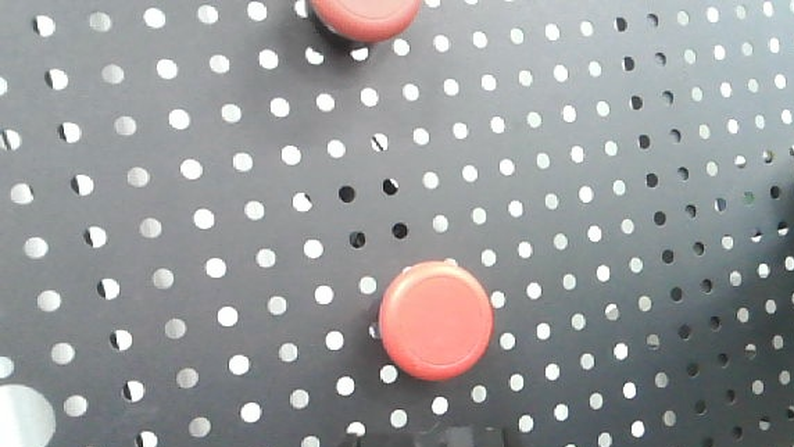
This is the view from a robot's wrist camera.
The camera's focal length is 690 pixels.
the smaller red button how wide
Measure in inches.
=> approx. 1.5 inches
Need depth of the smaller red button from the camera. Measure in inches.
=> approx. 8.7 inches
